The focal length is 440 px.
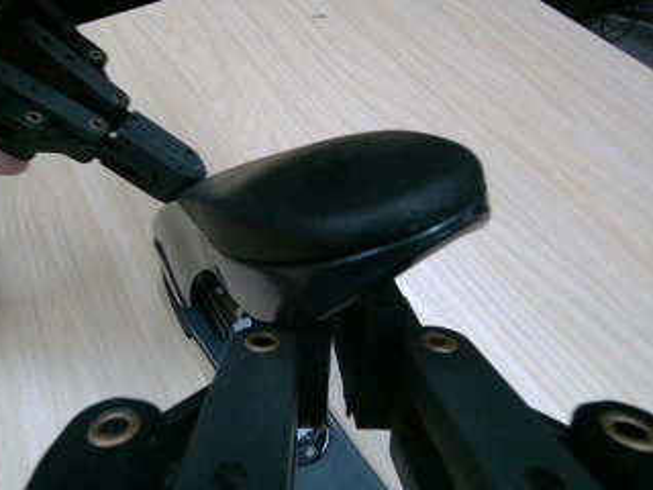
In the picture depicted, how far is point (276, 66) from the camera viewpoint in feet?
1.317

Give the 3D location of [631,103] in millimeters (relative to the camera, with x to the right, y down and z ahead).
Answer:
(258, -121, 400)

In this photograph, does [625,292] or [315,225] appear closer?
[315,225]

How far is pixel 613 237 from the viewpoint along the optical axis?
32.2 cm

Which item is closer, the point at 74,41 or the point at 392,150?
the point at 392,150

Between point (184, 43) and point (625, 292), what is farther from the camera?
point (184, 43)

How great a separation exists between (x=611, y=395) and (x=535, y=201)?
0.450ft

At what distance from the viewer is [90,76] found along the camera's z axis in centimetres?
16.9

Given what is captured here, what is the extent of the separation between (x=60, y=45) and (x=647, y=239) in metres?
0.369

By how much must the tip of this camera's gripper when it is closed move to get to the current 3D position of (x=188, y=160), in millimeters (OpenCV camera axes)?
(-57, -45, 72)

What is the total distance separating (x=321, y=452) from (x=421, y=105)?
287 mm

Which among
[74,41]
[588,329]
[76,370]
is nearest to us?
[74,41]

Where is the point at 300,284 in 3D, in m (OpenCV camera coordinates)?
(-0.004, 0.006, 0.072)

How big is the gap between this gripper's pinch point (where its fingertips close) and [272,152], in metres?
0.249

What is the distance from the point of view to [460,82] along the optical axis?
0.403 metres

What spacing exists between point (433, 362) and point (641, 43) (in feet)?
6.227

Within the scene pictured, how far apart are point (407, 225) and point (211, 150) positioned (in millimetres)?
301

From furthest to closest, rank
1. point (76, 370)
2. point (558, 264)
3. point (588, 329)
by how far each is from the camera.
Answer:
point (558, 264)
point (588, 329)
point (76, 370)

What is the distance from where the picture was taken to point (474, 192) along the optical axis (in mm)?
74

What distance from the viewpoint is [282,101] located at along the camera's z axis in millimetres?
378

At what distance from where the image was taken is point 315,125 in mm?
364

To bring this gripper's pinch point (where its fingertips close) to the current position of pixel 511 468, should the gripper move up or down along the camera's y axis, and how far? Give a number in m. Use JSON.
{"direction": "down", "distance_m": 0.016}

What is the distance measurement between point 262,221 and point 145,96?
1.157ft

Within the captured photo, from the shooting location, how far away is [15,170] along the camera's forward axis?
168 millimetres

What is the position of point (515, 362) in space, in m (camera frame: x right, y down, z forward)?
(0.109, 0.068, 0.268)

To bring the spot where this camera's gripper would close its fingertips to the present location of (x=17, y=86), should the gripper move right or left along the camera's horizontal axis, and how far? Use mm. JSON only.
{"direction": "left", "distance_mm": 107}

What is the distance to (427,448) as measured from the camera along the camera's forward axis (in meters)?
0.070
